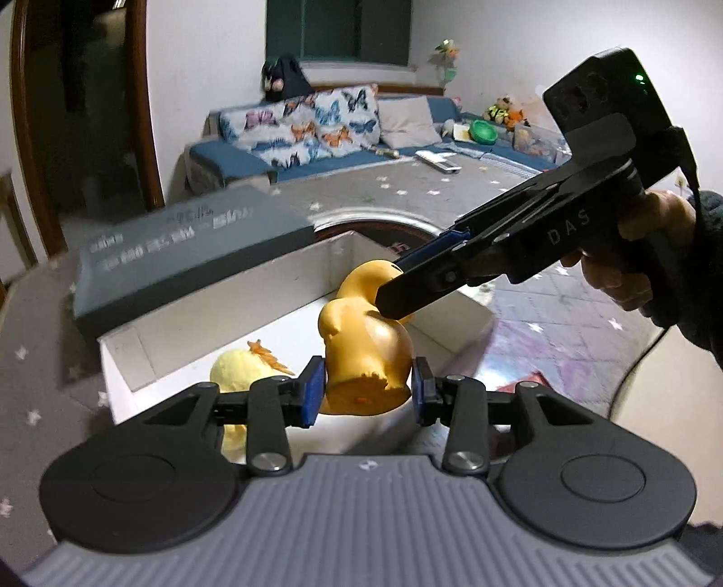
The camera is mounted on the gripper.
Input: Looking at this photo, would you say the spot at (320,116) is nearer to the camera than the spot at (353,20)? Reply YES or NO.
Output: YES
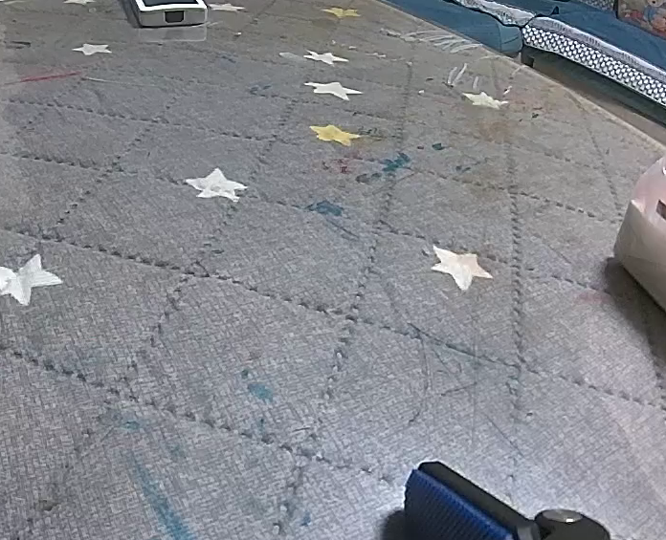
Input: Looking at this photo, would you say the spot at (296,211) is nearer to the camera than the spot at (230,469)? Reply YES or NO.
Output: NO
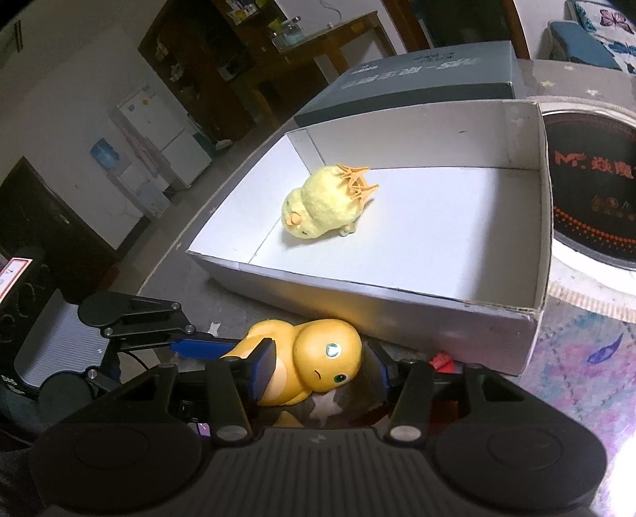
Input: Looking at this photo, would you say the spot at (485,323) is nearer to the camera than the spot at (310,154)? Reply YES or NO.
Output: YES
